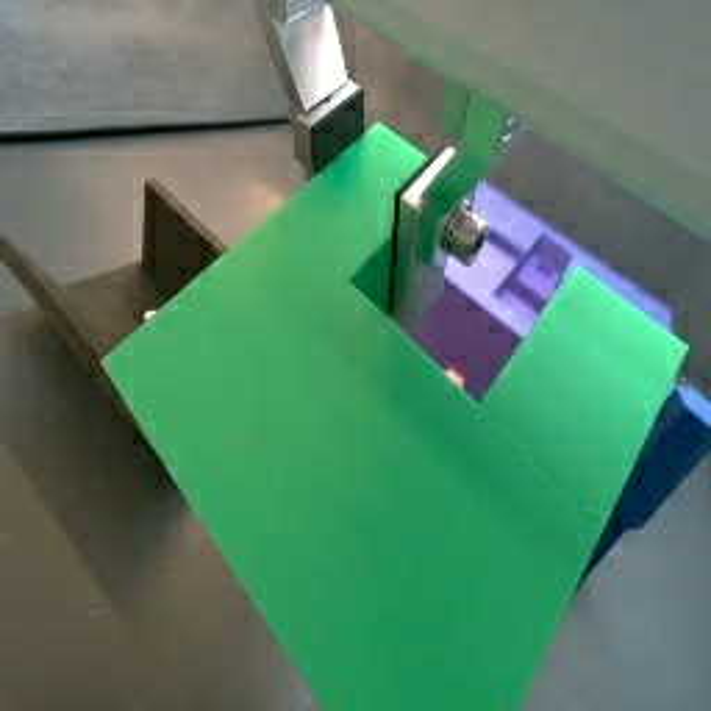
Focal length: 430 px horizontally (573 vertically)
The surface at (629, 231) is how far from the surface at (581, 262)? Measure in mm. Leave out the unit. 111
Please give distance of the surface at (354, 462) from the surface at (576, 559). Measure in mm. Leave out the unit. 46
camera distance: the surface at (84, 373) less than the surface at (581, 262)? Write 1 for yes and 0 for no. 1
Depth reading at the surface at (31, 606)? Measure in mm. Leave out the unit. 151
Which sits in front relative to the camera, the surface at (629, 231) or the surface at (576, 559)? surface at (576, 559)
camera to the surface at (354, 462) distance pls
Measure in mm. Leave out the unit. 93
Tell me how far it is between the surface at (31, 606) and the surface at (565, 442). Measure in mm. Leave out the unit. 177
How far into the scene is the surface at (565, 442), counting from the camera? Measure in mm. Leave out the unit. 93
